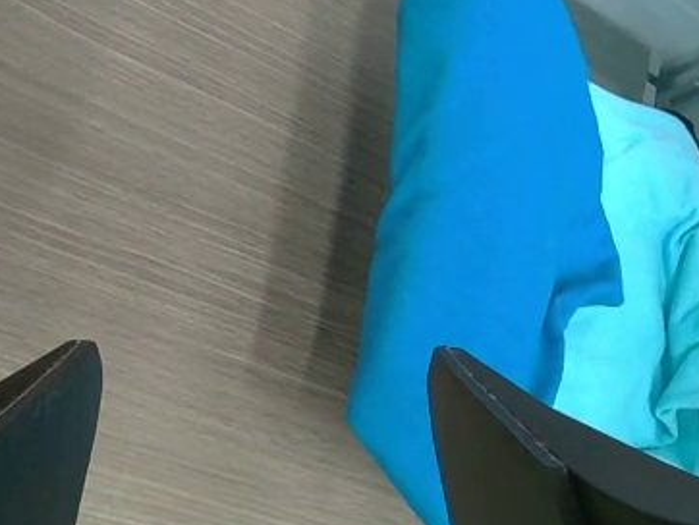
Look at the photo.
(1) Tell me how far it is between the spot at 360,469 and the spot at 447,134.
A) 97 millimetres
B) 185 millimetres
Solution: B
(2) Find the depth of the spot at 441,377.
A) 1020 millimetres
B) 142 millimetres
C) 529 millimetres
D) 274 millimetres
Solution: B
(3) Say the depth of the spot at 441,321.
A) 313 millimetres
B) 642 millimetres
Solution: A
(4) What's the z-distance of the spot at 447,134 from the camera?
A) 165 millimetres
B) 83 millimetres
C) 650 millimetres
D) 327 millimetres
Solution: D
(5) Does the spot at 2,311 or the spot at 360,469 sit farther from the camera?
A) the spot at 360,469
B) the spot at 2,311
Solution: A
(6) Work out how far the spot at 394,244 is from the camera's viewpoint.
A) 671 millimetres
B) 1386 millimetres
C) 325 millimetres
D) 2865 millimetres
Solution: C
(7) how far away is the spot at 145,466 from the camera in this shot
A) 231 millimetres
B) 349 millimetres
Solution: B
